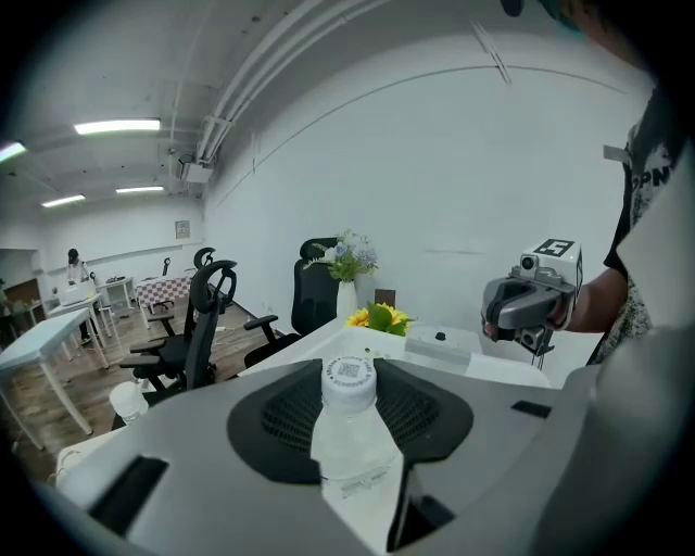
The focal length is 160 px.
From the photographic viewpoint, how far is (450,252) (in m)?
0.74

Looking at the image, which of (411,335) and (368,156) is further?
(368,156)

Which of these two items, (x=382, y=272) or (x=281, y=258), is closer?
(x=382, y=272)

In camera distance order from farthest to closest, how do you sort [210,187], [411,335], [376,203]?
1. [210,187]
2. [376,203]
3. [411,335]

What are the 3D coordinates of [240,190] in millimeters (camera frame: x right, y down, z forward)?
(-1620, -1350, 2058)

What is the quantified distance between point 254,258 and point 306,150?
1.51 meters

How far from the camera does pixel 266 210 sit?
166.9cm

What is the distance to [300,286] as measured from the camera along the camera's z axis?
3.968ft

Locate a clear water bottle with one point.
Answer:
(351, 422)

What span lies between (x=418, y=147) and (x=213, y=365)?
2.44 m

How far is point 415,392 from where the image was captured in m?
0.06

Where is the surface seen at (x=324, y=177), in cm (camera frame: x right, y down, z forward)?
(-17.4, -76.8, 111.5)

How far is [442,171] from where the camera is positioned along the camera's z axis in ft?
2.20

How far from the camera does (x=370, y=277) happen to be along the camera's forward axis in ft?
3.41

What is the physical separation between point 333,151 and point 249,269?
78.02 inches

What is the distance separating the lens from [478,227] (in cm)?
63.6

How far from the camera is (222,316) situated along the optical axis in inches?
98.78

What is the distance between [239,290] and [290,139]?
2567 mm
